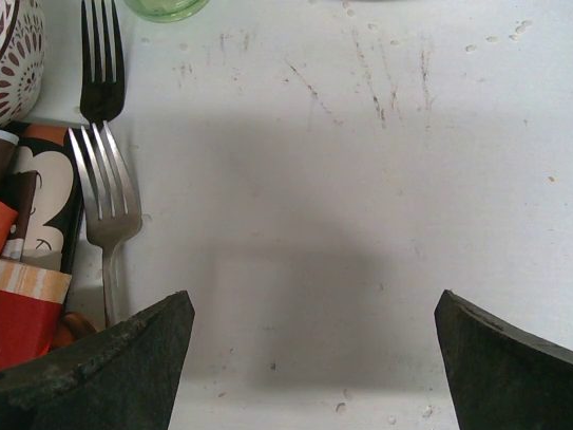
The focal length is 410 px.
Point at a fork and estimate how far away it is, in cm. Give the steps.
Position in the image: (112, 203)
Opposite edges: (87, 226), (140, 217)
Size in pixels = sqrt((140 - 87)**2 + (226 - 217)**2) = 54 px
True size ~ 2.5 cm
Distance = focal length * true size / size in pixels = 410 * 2.5 / 54 = 19.0 cm
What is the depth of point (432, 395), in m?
0.168
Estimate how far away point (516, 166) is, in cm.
19.0
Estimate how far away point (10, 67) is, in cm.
16.5
